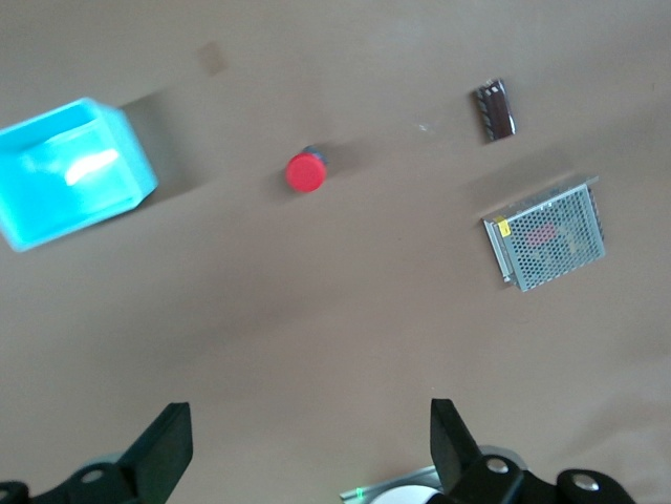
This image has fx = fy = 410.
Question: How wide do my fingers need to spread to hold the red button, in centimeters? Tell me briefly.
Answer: Something like 4.4 centimeters.

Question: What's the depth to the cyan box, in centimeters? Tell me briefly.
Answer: The camera is 46.9 centimeters from the cyan box.

